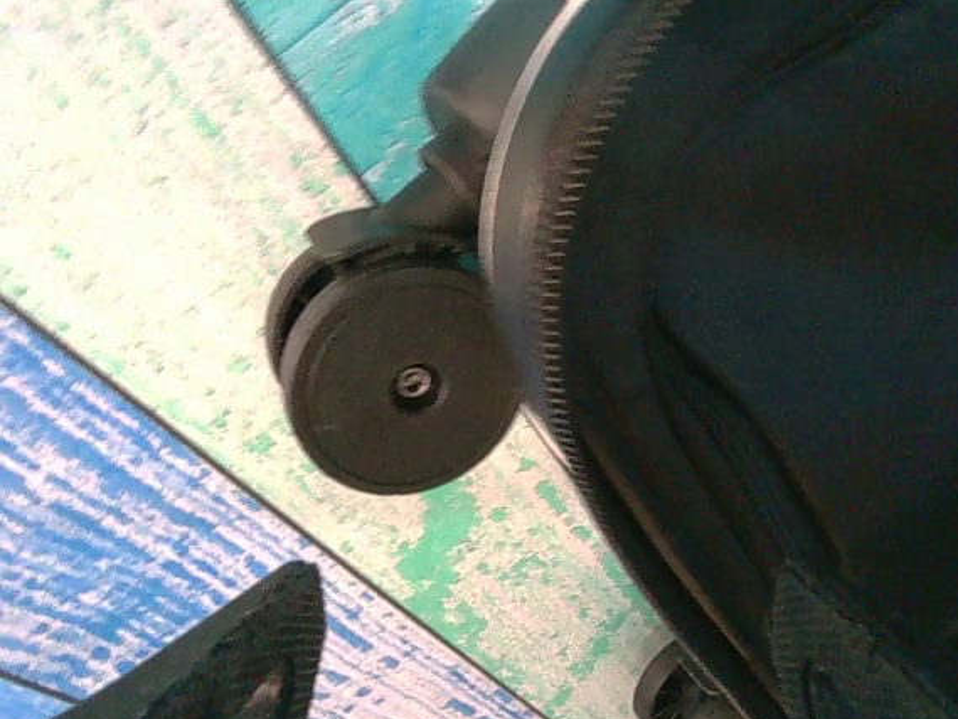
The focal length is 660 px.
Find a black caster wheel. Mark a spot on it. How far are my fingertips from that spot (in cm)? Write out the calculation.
Where the fingertips would meet: at (546, 592), depth ≈ 9.5 cm
Black caster wheel: at (388, 354), depth ≈ 13.8 cm
Ahead = object depth − fingertip depth = 13.8 − 9.5 = 4.3 cm
Right of the fingertips ≈ -3.3 cm
Down from the fingertips ≈ -3.5 cm
Straight-line distance = √(ahead² + right² + down²) = √(4.3² + (-3.3)² + (-3.5)²) = 6.5 cm
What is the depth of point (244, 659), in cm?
7.1
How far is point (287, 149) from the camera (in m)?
0.153
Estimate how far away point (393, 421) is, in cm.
14.5
